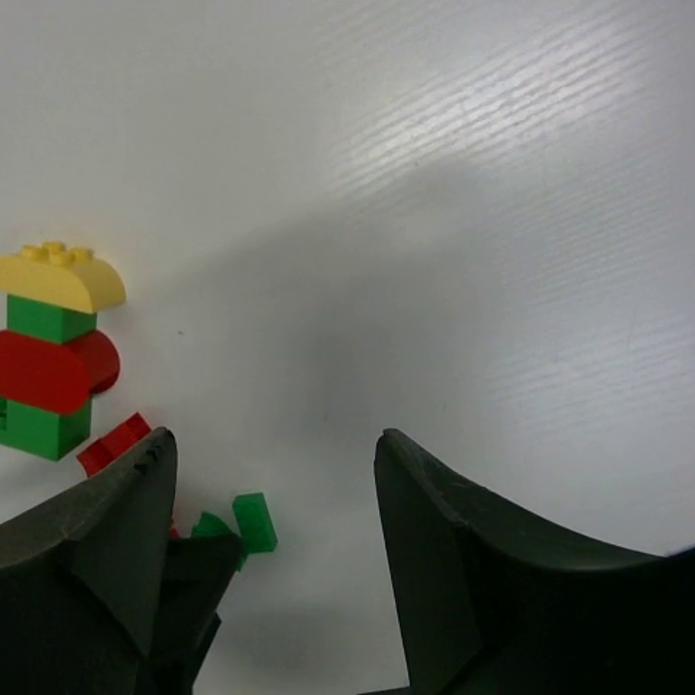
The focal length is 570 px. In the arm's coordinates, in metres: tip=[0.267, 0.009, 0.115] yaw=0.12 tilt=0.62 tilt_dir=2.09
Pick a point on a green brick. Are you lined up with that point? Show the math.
Green brick: pixel (38, 319)
Spot straight below the gripper: (350, 327)
Error right in the image ≈ -0.149 m
Error up in the image ≈ 0.003 m
Image right, in the arm's axes = (cos(yaw), sin(yaw)) = (cos(0.12), sin(0.12)) = (0.993, 0.120)
Image up, in the arm's axes = (-sin(yaw), cos(yaw)) = (-0.120, 0.993)
Move = error right × image right + error up × image up = -0.149 × (0.993, 0.120) + 0.003 × (-0.120, 0.993) = (-0.148, -0.015) m
Target = tip + move = (0.267, 0.009) + (-0.148, -0.015) = (0.119, -0.006) m
Distance to move = √((-0.148)² + (-0.015)²) = 0.149 m
Lined up (within 0.02 m)? 0.149 ≥ 0.02, so no
